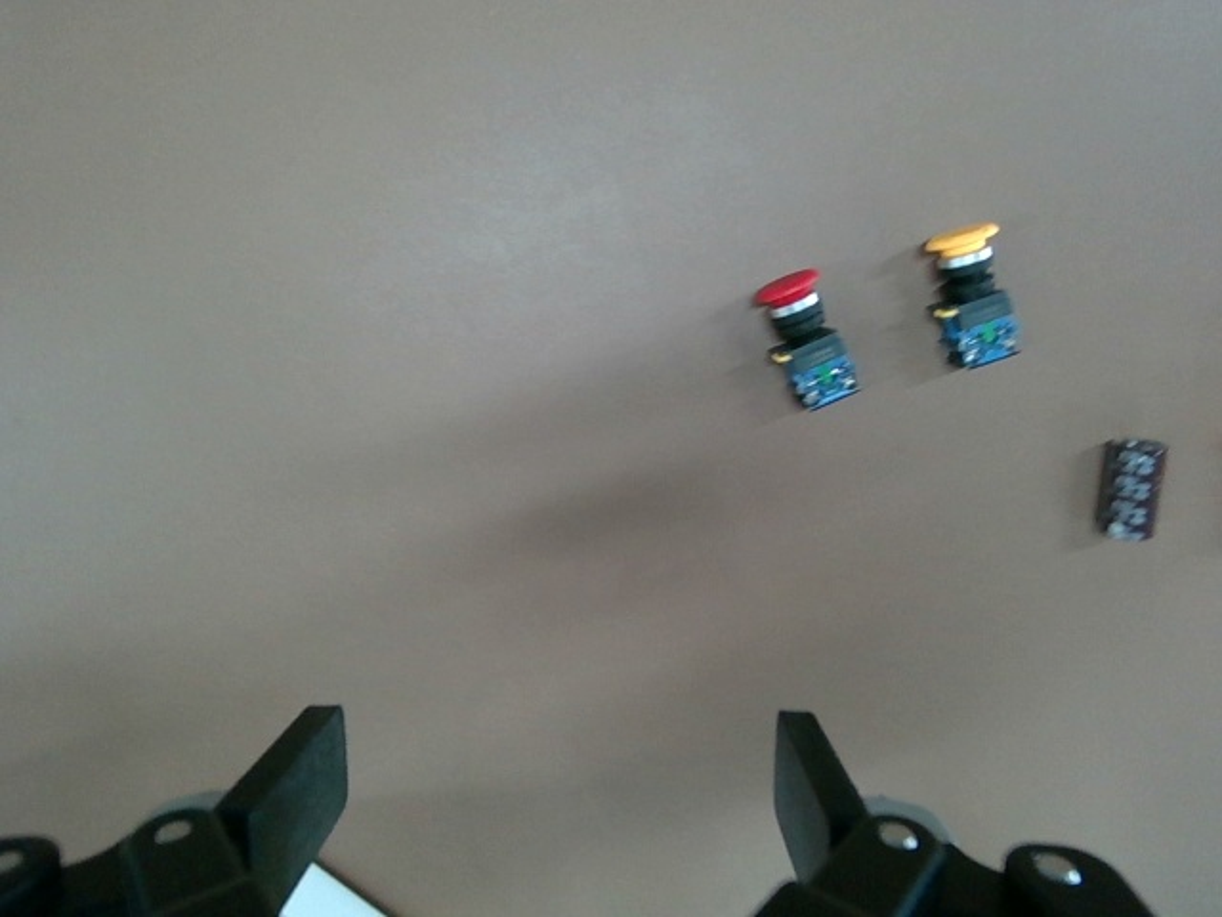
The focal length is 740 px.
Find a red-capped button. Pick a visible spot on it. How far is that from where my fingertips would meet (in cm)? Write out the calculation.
Where the fingertips would meet: pixel (567, 730), depth ≈ 16.4 cm
Red-capped button: pixel (795, 285), depth ≈ 42.4 cm
Forward = object depth - fingertip depth = 42.4 - 16.4 = 26.0 cm
Right of the fingertips ≈ 11.4 cm
Down from the fingertips ≈ -16.1 cm
Distance = √(forward² + right² + down²) = √(26.0² + 11.4² + (-16.1)²) = 32.6 cm
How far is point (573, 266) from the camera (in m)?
0.443
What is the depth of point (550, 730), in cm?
51.0
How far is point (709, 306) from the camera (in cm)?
45.1
